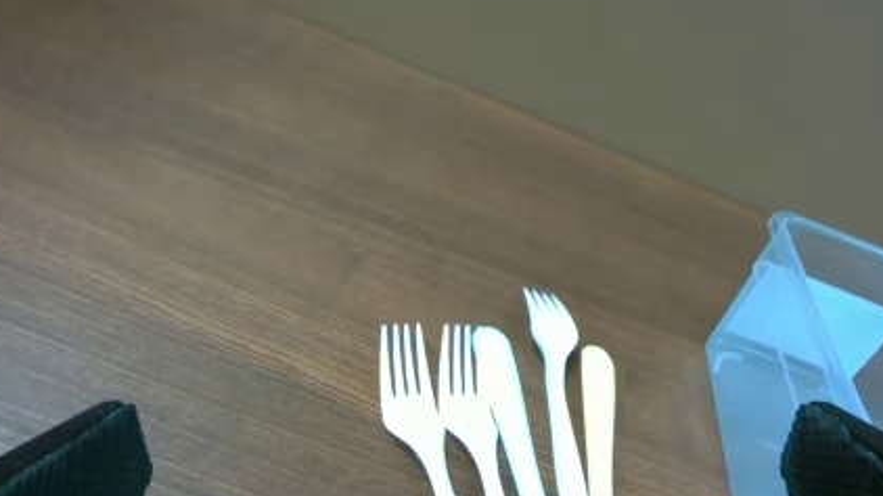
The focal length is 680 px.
**How far to the side of the end effector does the white utensil handle at (599, 367) lie?**
right: 69 millimetres

**How far off is the white fork at (413, 421) from the hand's fingertips?**
221 millimetres

**How far is the white utensil handle at (599, 367) beyond where the jaws currently end, along the gripper axis?**
219 millimetres

